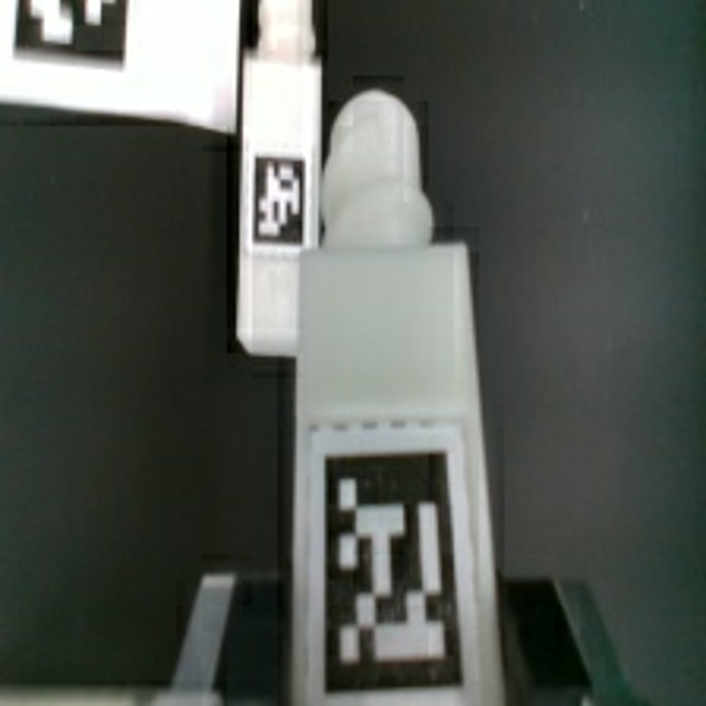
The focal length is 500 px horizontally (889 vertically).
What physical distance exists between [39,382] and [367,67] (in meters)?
0.16

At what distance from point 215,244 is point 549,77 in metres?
0.16

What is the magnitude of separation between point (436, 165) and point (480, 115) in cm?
2.6

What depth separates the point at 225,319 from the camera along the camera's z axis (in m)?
0.21

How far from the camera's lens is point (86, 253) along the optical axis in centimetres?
21.1

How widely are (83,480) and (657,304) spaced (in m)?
0.26

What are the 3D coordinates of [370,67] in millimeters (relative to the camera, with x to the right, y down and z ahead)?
(6, -73, 229)

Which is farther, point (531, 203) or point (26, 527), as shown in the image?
point (531, 203)

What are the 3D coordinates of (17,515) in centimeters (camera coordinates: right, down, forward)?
(-13.8, 3.8, 20.2)

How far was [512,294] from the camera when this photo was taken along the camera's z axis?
0.754ft

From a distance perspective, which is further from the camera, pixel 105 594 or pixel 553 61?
pixel 553 61

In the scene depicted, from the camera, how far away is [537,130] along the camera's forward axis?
23.6cm

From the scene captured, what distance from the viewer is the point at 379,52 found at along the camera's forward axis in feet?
0.76

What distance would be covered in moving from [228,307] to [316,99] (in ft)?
0.20

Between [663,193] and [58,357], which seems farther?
[663,193]

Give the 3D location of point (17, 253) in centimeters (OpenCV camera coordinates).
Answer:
(-14.2, -2.2, 20.8)

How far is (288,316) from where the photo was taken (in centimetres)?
19.2

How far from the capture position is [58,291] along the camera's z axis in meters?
0.21

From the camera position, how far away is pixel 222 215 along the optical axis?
21.7 cm

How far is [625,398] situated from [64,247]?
0.25 meters

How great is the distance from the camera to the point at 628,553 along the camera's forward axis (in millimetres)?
225
